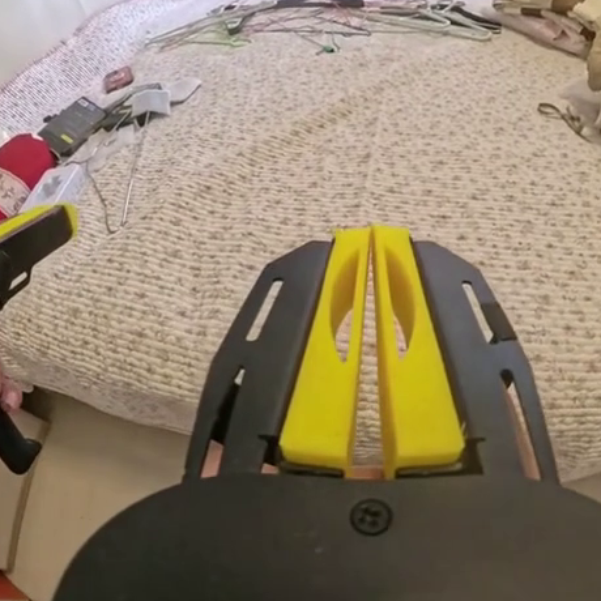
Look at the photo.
Q1. In this picture, how far from the camera is the surface at column 600, row 258? A rough figure will do. Don't use digits.
A1. three hundred fifty-four millimetres

Q2. distance from camera to the surface at column 493, row 221? A rough figure will do. Don't use digits.
A2. four hundred nineteen millimetres

Q3. Is the surface at column 541, row 170 less than 200 millimetres away from where the picture was taken? True or false?
A3. false

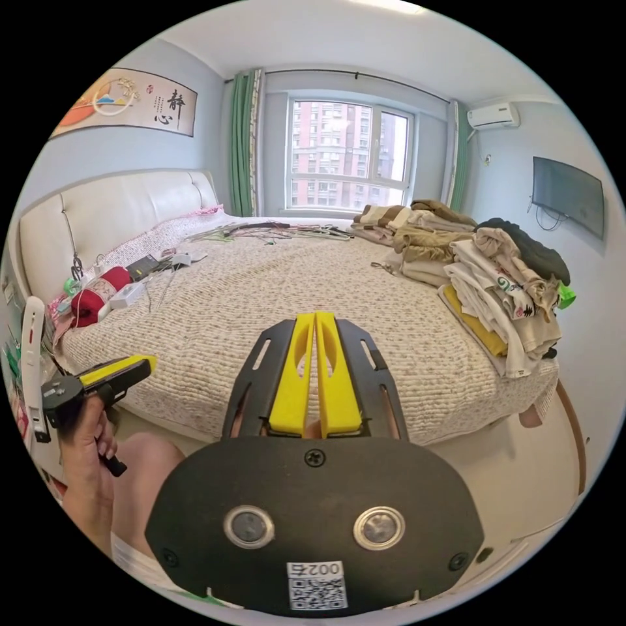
Q4. In this picture, how far from the camera is the surface at column 278, row 178? A rough figure will do. Don't use digits.
A4. two thousand ninety-nine millimetres

Q5. distance from camera to the surface at column 168, row 277? A rough figure will do. Don't use digits.
A5. five hundred sixty-six millimetres

Q6. Is the surface at column 330, row 201 less than 1100 millimetres away from where the picture was taken? True or false?
A6. false

